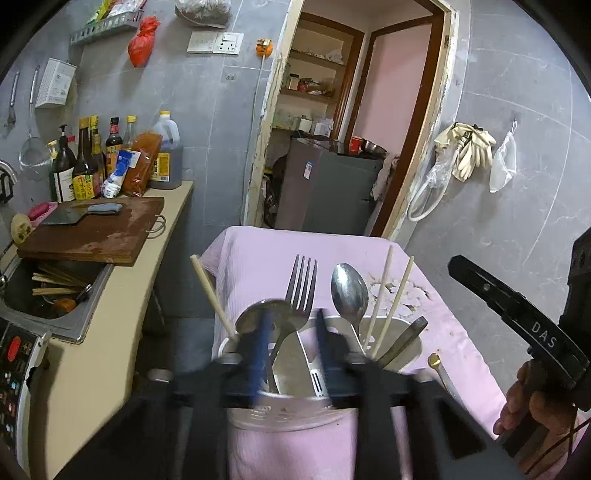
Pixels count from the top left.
Say the depth of pixel 332,415. (Unit: millimetres) Digits only. Answer: 192
pixel 350,405 further than 140 mm from cam
Reply YES or NO. Answer: NO
From the camera's point of view, how much farther is pixel 313,102 than pixel 317,301? (Unit: millimetres) Digits only. Answer: 1385
From the camera's viewpoint, is pixel 289,81 closer in than pixel 242,97? Reply YES or NO. Answer: NO
What is the depth value of pixel 178,171? (Unit: millimetres) Digits only. Answer: 629
